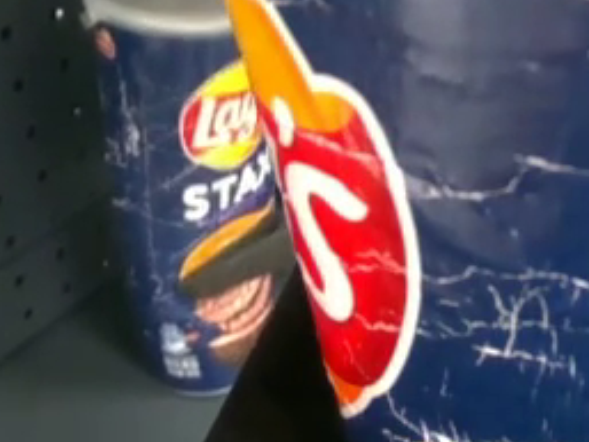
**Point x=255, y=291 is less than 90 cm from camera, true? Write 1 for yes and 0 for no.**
1

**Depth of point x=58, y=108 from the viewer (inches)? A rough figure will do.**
15 in

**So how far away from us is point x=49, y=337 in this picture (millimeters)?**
435 mm

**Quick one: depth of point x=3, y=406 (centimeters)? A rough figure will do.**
40 cm

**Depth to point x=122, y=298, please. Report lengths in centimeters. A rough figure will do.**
45 cm

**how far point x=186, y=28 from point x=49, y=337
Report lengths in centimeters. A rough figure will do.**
22 cm

